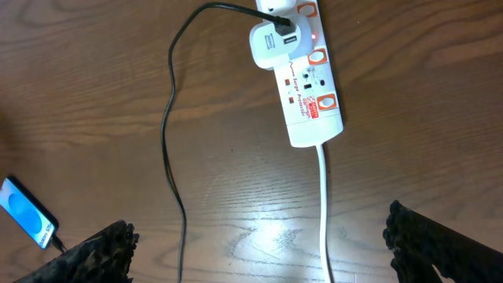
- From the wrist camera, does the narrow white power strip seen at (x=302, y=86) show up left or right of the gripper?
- Pretty sure it's right.
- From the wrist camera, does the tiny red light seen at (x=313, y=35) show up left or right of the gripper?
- Pretty sure it's right.
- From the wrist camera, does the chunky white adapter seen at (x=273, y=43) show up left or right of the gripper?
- Pretty sure it's right.
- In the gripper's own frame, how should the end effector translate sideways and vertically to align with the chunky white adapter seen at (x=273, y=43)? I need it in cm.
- The gripper should go 2.5 centimetres right and 5.2 centimetres up.
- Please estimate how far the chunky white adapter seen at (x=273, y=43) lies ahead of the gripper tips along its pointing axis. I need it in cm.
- It's 22.1 centimetres.
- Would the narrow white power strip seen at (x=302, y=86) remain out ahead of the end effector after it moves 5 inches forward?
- yes
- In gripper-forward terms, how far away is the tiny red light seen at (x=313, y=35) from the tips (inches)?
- About 9.7 inches along the axis.
